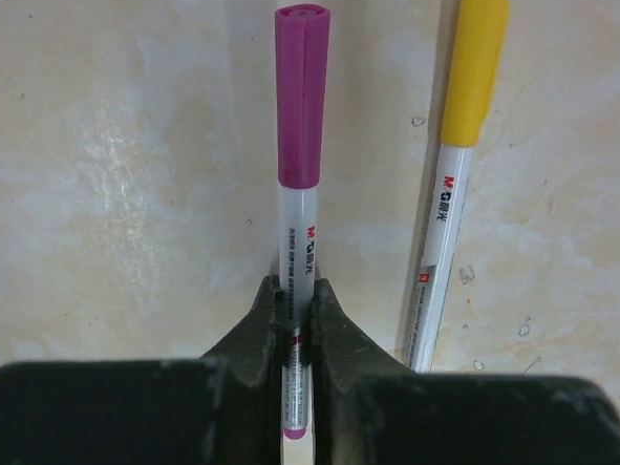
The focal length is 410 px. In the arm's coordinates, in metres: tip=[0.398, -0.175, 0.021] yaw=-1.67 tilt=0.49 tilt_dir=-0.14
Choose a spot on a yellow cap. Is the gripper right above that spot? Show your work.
Yellow cap: pixel (484, 9)
Going straight down, the gripper lands at: (301, 283)
Offset right in the picture ~ 0.049 m
Offset up in the picture ~ 0.088 m
Picture right, in the arm's axes = (cos(yaw), sin(yaw)) = (cos(-1.67), sin(-1.67)) = (-0.099, -0.995)
Picture up, in the arm's axes = (-sin(yaw), cos(yaw)) = (0.995, -0.099)
Move = offset right * picture right + offset up * picture up = 0.049 * (-0.099, -0.995) + 0.088 * (0.995, -0.099) = (0.083, -0.057) m
Goal = tip + move = (0.398, -0.175) + (0.083, -0.057) = (0.481, -0.232) m
Distance to move = sqrt(0.083**2 + (-0.057)**2) = 0.101 m
Lined up (within 0.02 m)? 0.101 >= 0.02, so no
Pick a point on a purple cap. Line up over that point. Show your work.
Purple cap: pixel (301, 25)
Going straight down, the gripper lands at: (301, 283)
Offset right in the picture ~ 0.002 m
Offset up in the picture ~ 0.083 m
Picture right, in the arm's axes = (cos(yaw), sin(yaw)) = (cos(-1.67), sin(-1.67)) = (-0.099, -0.995)
Picture up, in the arm's axes = (-sin(yaw), cos(yaw)) = (0.995, -0.099)
Move = offset right * picture right + offset up * picture up = 0.002 * (-0.099, -0.995) + 0.083 * (0.995, -0.099) = (0.082, -0.010) m
Goal = tip + move = (0.398, -0.175) + (0.082, -0.010) = (0.480, -0.185) m
Distance to move = sqrt(0.082**2 + (-0.010)**2) = 0.083 m
Lined up already (within 0.02 m)? 0.083 >= 0.02, so no
